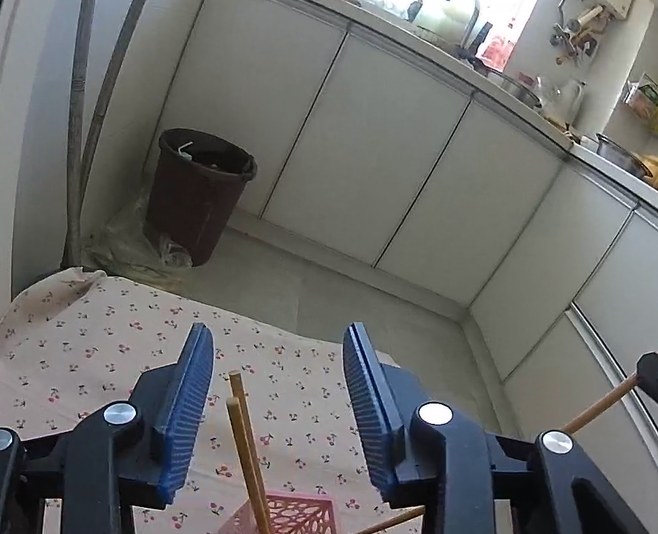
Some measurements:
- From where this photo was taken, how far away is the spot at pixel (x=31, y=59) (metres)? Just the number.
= 0.248
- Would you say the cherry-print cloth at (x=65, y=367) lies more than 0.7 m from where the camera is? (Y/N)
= N
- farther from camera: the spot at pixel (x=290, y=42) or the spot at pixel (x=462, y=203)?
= spot at pixel (x=462, y=203)
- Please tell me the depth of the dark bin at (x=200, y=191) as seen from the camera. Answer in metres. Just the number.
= 0.922
